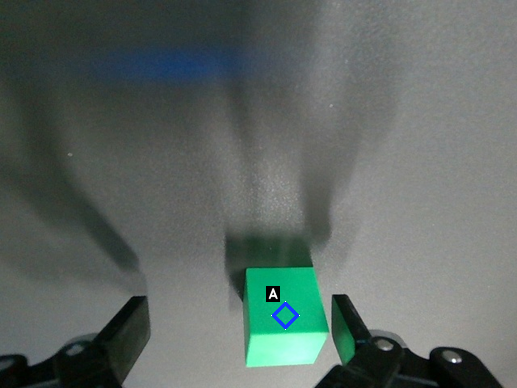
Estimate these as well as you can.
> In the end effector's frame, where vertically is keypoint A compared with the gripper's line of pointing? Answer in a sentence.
Shift 1.2 cm up to line up.
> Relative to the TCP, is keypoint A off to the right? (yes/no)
Yes
